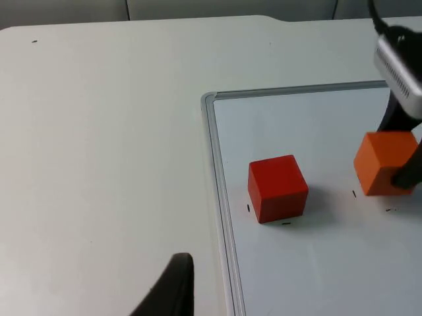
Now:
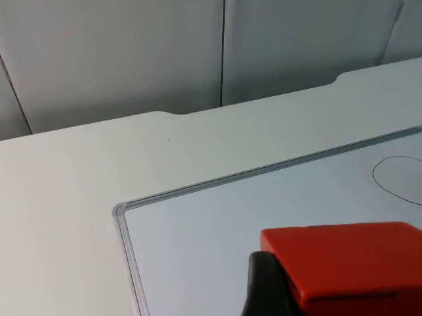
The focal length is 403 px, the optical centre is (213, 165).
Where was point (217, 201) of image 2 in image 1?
[314, 105]
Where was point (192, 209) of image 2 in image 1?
[286, 109]
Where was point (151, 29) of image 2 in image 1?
out of view
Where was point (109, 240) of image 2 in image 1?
[194, 123]
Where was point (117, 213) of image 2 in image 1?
[206, 101]
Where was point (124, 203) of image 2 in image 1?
[215, 92]
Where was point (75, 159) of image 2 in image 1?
[170, 48]
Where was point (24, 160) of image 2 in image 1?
[121, 42]
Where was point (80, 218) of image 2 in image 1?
[169, 99]
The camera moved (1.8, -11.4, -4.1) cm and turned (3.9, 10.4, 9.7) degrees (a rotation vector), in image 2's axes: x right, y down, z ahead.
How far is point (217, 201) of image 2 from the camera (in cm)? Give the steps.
Same point in image 1: (314, 105)
Lens distortion: small
With the camera's turn undone = (314, 105) rotated by (-3.9, -10.4, -9.7) degrees = (230, 124)
Shift in y = 124 - 201 = -77 px
Pixels from centre = 124 - 165 = -41 px
Depth = (focal length * move down - pixels from centre * move ahead) / shift = (403 * (-11.4) - (-41) * (-4.1)) / (-77) = (-4594.2 - 168.1) / (-77) = -4762.3 / (-77) = 61.8 cm
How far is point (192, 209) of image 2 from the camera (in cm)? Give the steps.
Same point in image 1: (286, 109)
Lens distortion: small
With the camera's turn undone = (286, 109) rotated by (-3.9, -10.4, -9.7) degrees = (204, 132)
Shift in y = 132 - 209 = -77 px
Pixels from centre = 132 - 165 = -33 px
Depth = (focal length * move down - pixels from centre * move ahead) / shift = (403 * (-11.4) - (-33) * (-4.1)) / (-77) = (-4594.2 - 135.3) / (-77) = -4729.5 / (-77) = 61.4 cm
